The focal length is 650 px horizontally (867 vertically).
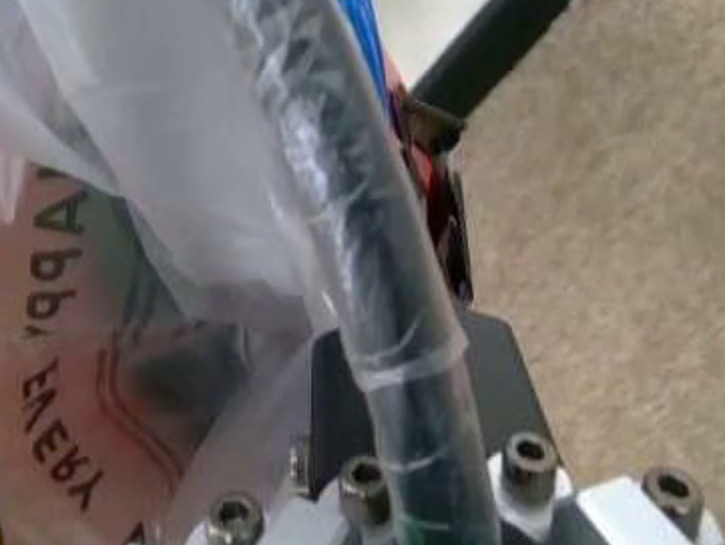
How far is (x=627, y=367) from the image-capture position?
40.4cm

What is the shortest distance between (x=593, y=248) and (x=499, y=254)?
70mm

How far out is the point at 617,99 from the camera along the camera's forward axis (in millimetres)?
451

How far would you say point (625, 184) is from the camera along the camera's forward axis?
433 millimetres

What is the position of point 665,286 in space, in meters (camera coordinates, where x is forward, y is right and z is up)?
(0.402, 0.183, -0.007)

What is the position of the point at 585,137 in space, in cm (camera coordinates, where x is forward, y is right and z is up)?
(46.0, 15.4, 7.0)

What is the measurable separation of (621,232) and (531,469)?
0.368 metres

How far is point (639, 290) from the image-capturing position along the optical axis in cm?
41.1

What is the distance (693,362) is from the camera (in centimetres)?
38.1

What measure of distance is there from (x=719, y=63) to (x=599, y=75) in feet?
0.247

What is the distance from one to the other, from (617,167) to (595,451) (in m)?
0.141

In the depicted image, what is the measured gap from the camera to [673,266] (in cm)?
40.2

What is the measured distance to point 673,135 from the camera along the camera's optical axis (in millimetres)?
420

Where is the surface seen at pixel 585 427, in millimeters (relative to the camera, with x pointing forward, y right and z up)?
(412, 139, -73)

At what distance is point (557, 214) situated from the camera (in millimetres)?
461

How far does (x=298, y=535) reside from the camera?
0.079 m
